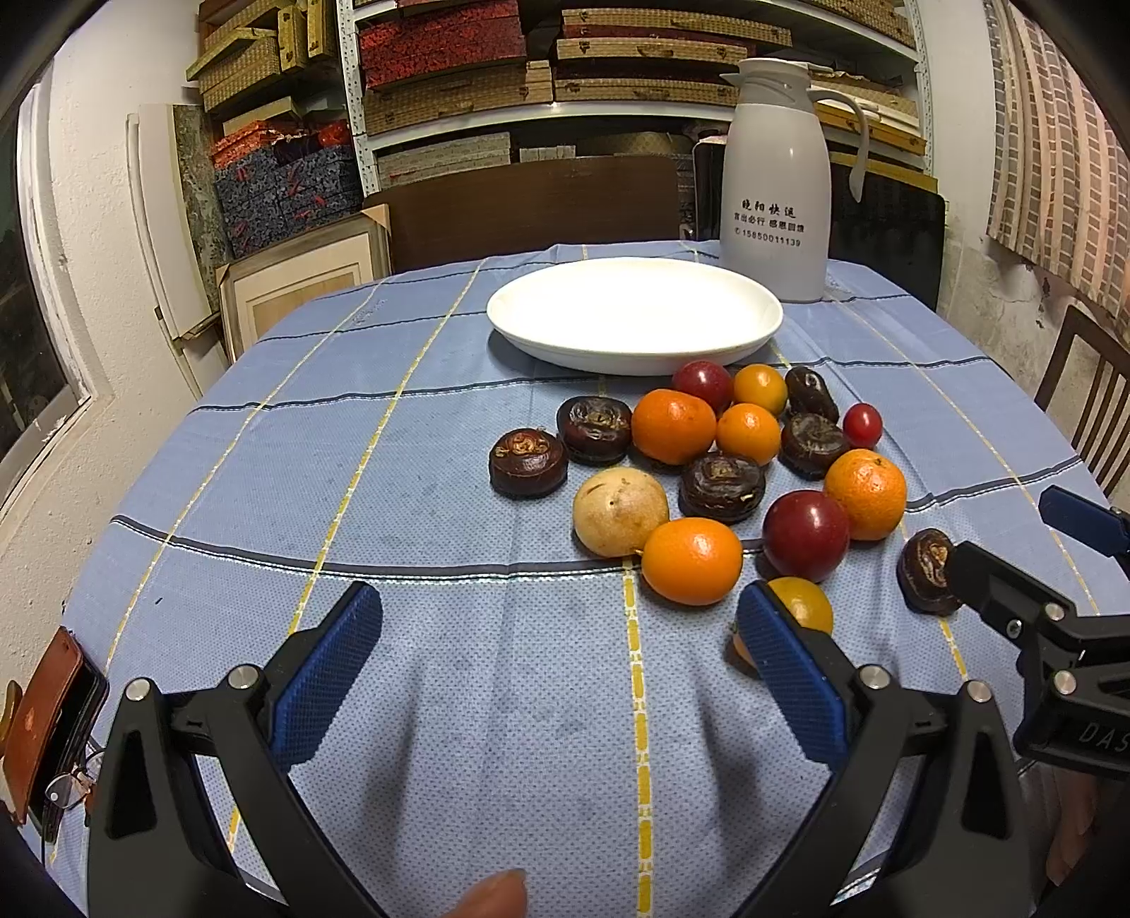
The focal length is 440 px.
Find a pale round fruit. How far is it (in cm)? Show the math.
Location: (621, 505)
Edge pixels: (585, 546), (649, 475)
Size in the image = √((649 − 585)² + (546 − 475)²) = 96 px
Actual size ≈ 4.1 cm
Distance from the camera = focal length × actual size / size in the image = 440 × 4.1 / 96 = 18.8 cm
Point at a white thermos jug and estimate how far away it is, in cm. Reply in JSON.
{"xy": [775, 174], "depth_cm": 34.5}
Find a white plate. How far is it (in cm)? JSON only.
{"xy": [626, 317], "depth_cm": 38.8}
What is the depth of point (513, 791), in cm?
11.7
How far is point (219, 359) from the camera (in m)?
1.13
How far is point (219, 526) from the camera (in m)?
0.23
